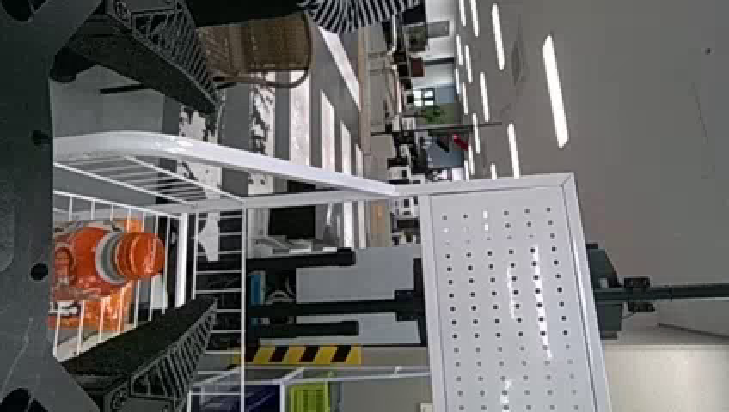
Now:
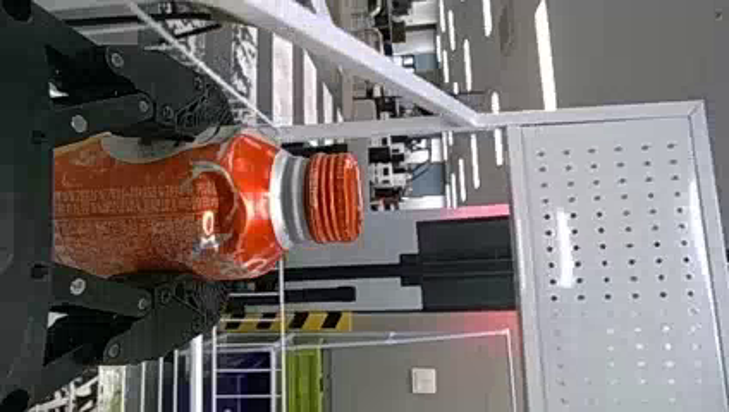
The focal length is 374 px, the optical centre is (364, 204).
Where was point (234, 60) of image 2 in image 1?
[252, 108]
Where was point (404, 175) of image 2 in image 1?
hidden
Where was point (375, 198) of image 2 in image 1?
[397, 229]
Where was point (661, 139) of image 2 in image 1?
[540, 205]
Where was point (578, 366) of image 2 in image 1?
[474, 393]
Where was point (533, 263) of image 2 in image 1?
[438, 307]
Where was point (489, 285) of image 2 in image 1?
hidden
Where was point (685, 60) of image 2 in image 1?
[683, 93]
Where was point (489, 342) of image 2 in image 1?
hidden
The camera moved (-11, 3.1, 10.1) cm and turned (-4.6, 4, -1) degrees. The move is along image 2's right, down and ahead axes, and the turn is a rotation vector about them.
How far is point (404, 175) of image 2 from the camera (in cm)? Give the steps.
In image 1: hidden, so can't triangulate
Depth by eye ≈ 816.7 cm
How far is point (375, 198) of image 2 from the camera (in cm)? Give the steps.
In image 1: (397, 229)
Lens distortion: small
Corrected for the turn = (397, 229) rotated by (4.6, -4, 1) degrees = (371, 199)
Shift in x = 371 - 375 = -4 px, too small to triangulate
Depth by eye ≈ 826.6 cm
